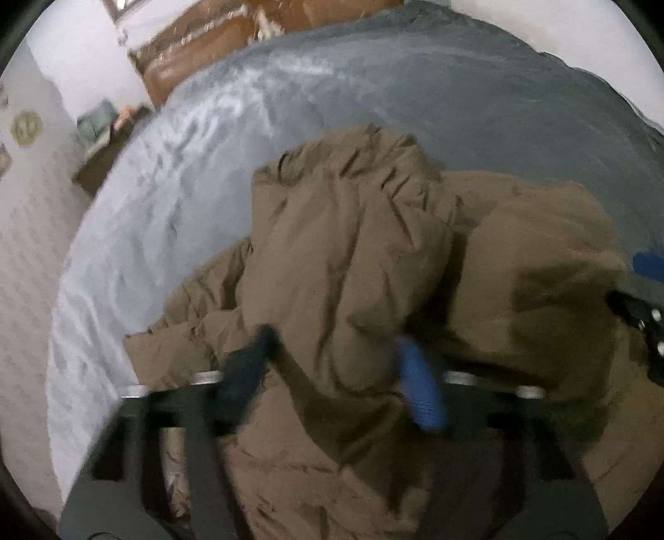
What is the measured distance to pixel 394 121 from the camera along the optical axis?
37.3 centimetres

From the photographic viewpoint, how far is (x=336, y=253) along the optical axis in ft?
0.429

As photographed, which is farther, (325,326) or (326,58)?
(326,58)

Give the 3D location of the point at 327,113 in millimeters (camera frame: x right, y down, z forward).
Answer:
(-11, -301, 436)

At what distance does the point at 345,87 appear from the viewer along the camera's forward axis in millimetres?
484

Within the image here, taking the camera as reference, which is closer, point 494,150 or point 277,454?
point 277,454

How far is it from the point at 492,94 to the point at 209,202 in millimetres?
593

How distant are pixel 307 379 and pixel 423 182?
0.190 meters

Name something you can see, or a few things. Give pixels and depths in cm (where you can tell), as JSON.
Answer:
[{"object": "brown puffer jacket", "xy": [365, 258], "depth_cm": 12.9}, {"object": "patterned floor", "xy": [25, 258]}, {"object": "grey bed cover", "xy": [477, 104], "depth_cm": 35.1}]

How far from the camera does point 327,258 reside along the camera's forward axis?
129 millimetres

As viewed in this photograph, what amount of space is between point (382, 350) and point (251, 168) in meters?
0.388

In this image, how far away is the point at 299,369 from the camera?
11.9cm

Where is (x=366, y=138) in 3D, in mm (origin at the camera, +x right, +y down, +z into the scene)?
(39, -152, 271)

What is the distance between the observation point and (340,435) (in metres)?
0.117

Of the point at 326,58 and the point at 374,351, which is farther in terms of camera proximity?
the point at 326,58

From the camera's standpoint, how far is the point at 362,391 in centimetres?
12.2

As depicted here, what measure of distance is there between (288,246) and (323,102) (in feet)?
1.552

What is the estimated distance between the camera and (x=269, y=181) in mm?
282
